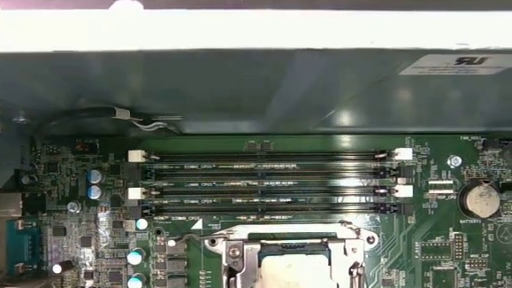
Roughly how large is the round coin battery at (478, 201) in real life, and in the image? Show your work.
True size ≈ 2.3 cm
Edges: (476, 217), (481, 180)
Size in pixels = √((481 − 476)² + (217 − 180)²) = 37 px
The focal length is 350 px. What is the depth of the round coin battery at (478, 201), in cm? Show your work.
Distance from the camera = focal length × true size / size in pixels = 350 × 2.3 / 37 = 21.8 cm
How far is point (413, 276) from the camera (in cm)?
21.3
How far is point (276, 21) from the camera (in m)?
0.06
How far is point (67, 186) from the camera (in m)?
0.21
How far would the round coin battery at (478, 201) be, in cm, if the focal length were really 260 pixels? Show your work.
Distance from the camera = focal length × true size / size in pixels = 260 × 2.3 / 37 = 16.2 cm
